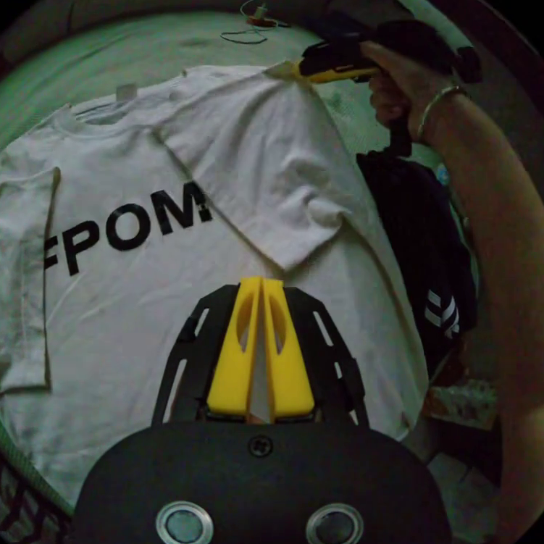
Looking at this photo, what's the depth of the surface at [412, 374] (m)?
0.302 m from the camera.
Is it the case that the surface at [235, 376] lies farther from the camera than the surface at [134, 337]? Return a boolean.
false
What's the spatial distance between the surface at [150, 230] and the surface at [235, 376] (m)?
Approximately 0.206 m.
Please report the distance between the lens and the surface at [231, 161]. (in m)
0.264 m.
